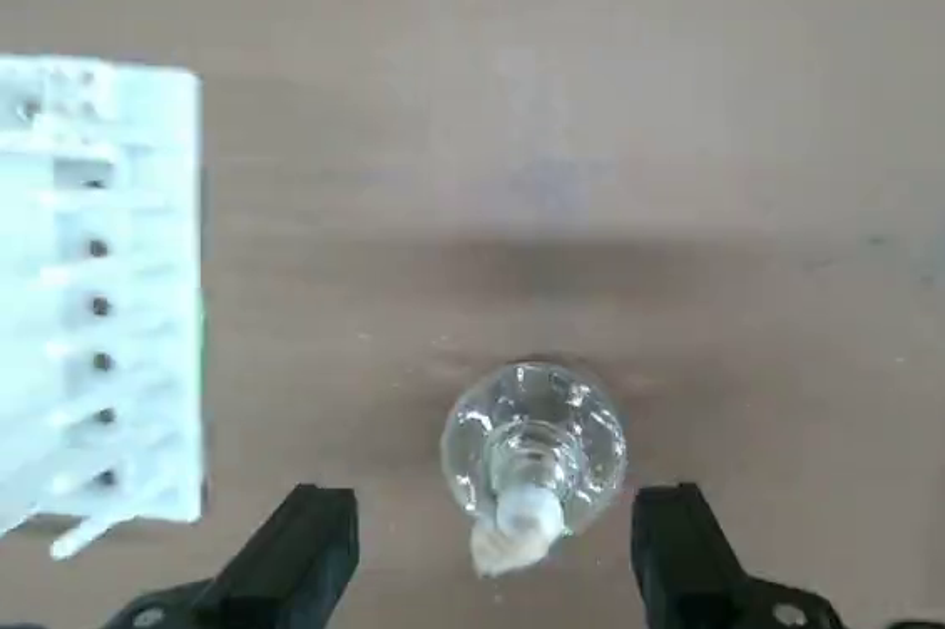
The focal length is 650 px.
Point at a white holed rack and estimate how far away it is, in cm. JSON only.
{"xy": [102, 445], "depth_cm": 31.8}
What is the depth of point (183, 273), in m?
0.304
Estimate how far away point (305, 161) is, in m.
0.295
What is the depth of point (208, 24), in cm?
28.6
